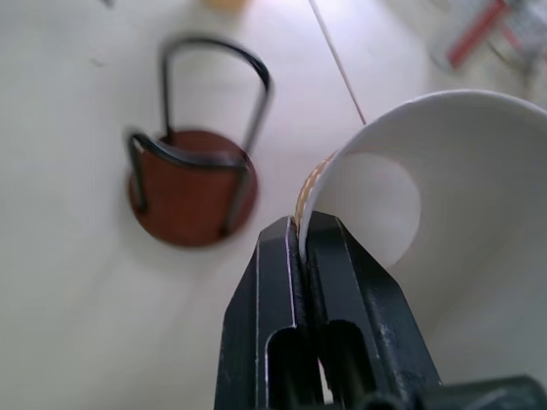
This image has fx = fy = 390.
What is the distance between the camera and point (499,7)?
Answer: 0.344 metres
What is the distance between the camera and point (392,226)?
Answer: 0.142 metres
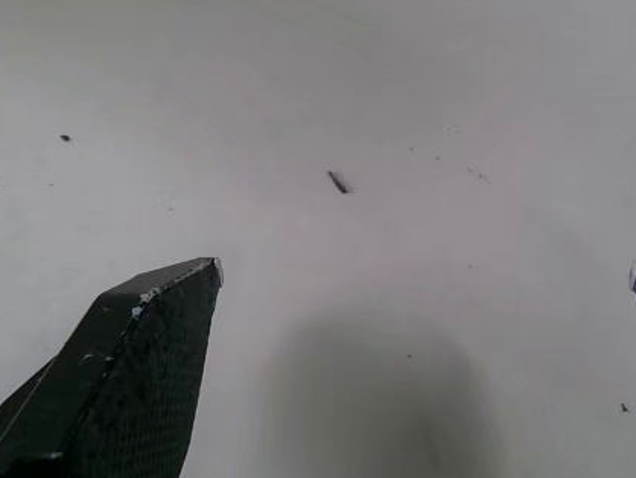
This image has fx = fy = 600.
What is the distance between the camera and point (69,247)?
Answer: 0.122 metres
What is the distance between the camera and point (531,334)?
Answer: 0.121 metres
